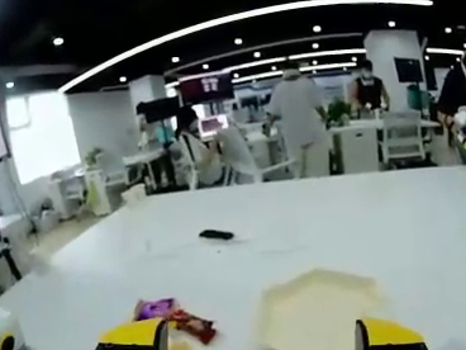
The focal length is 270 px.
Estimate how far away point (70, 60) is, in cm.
339.2
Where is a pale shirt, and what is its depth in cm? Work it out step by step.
Pixel: (295, 102)
Opposite edges: (285, 80), (310, 144)
Apparent size = √((310 − 285)² + (144 − 80)²) = 69 px
Physical size ≈ 62.6 cm
Depth = focal length × physical size ÷ apparent size = 270 × 62.6 ÷ 69 = 245.0 cm
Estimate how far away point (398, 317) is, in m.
0.36
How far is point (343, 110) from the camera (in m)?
3.07
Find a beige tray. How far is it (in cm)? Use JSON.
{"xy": [309, 313], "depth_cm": 41.2}
